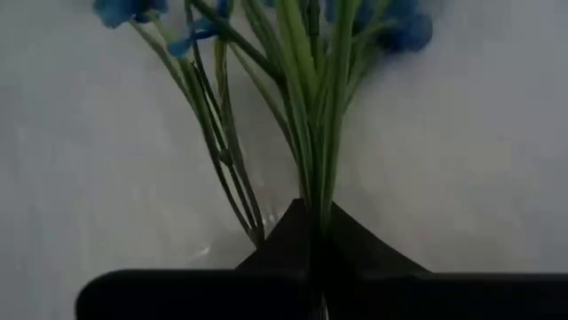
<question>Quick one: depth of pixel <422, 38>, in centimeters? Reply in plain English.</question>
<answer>Pixel <422, 38> appears at a camera distance of 12.3 centimeters.</answer>
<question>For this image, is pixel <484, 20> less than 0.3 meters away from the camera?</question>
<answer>Yes.</answer>
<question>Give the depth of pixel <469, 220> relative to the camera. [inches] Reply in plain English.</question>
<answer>The depth of pixel <469, 220> is 4.2 inches.</answer>
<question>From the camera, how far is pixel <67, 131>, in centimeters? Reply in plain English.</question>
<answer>Looking through the camera, pixel <67, 131> is about 14.3 centimeters away.</answer>
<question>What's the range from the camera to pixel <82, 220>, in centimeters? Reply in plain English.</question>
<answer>The estimated depth of pixel <82, 220> from the camera is 13.2 centimeters.</answer>
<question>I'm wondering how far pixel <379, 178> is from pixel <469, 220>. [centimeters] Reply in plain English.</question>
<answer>The straight-line distance between pixel <469, 220> and pixel <379, 178> is 3.6 centimeters.</answer>
